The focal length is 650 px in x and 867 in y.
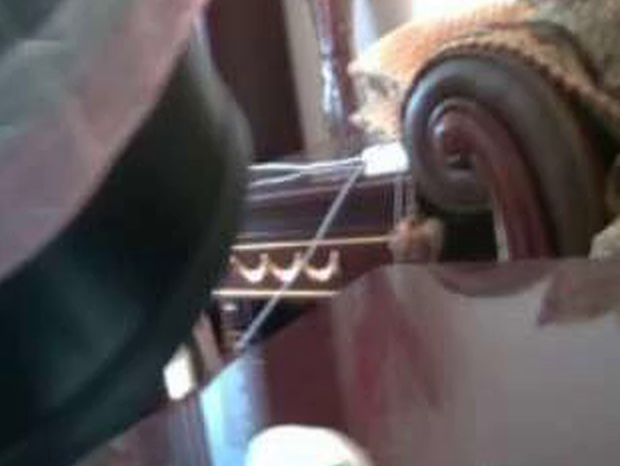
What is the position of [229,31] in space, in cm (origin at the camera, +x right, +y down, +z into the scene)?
(-28.0, -51.9, 224.7)

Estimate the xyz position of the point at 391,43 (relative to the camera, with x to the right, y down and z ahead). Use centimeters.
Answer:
(20.7, -36.6, 169.6)

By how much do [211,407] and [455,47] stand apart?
779 millimetres

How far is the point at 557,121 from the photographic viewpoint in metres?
1.01

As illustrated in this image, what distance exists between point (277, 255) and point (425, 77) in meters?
0.55

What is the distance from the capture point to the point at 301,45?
2.45 meters

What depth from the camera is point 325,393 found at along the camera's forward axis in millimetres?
444

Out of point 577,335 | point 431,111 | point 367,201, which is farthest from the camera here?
point 367,201

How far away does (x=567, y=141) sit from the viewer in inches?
39.84

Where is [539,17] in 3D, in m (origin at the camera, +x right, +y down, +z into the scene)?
(0.395, -0.280, 1.147)

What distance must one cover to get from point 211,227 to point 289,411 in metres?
0.19

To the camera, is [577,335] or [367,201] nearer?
[577,335]

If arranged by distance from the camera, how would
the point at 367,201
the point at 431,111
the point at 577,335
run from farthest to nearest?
the point at 367,201 → the point at 431,111 → the point at 577,335

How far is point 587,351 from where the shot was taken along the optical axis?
0.41 meters

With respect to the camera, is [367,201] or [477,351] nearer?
[477,351]

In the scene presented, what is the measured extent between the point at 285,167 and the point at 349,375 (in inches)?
51.40

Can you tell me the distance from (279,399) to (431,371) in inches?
4.16

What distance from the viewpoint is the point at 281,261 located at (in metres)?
1.54

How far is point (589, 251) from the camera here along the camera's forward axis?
3.340ft

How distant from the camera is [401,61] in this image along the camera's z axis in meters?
1.59

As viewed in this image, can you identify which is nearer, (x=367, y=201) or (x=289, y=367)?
(x=289, y=367)

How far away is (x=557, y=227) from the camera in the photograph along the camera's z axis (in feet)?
3.38

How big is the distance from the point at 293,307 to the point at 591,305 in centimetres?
105.1
